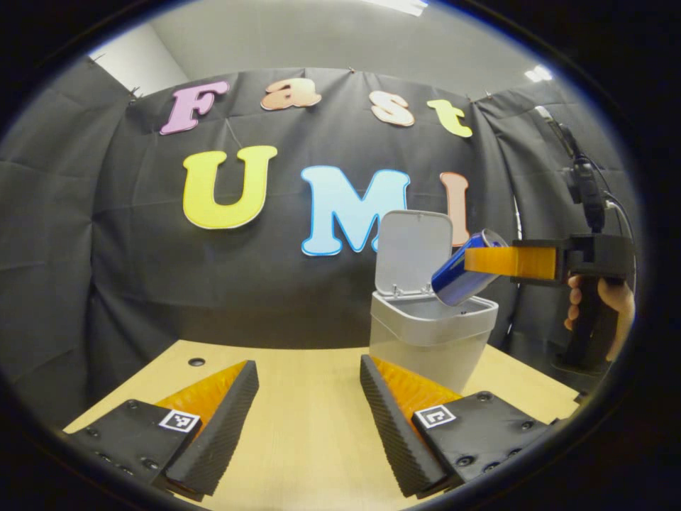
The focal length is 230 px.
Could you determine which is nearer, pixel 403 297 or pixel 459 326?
pixel 459 326

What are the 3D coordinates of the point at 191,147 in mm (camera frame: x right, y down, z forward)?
(-557, -495, 648)

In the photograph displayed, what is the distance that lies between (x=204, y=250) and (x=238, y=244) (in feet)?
0.42

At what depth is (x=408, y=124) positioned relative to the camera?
2.649 feet

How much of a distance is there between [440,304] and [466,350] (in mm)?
208

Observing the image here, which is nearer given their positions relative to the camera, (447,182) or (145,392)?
(145,392)

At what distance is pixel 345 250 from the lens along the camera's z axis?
75.8cm

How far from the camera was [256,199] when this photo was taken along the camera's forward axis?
0.71 meters

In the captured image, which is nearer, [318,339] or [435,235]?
[435,235]

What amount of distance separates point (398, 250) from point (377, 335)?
8.87 inches

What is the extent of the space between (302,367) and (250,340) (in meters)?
0.24

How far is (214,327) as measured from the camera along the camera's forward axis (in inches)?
27.24

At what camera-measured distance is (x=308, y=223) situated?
738mm

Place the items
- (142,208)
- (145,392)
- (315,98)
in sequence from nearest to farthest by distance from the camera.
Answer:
(145,392)
(142,208)
(315,98)

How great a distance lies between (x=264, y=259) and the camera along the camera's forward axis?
71.6 cm

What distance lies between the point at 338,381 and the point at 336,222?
0.56m

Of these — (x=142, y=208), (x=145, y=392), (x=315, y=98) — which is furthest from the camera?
(x=315, y=98)

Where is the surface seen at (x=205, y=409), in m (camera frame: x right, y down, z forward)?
(-0.057, 0.080, 0.065)

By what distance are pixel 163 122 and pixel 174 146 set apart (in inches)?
8.92

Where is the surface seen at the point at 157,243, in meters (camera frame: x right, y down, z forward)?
(-0.661, -0.056, 0.628)

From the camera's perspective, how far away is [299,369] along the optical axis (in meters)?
0.61

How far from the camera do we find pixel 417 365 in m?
0.33

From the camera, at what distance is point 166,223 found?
0.64m
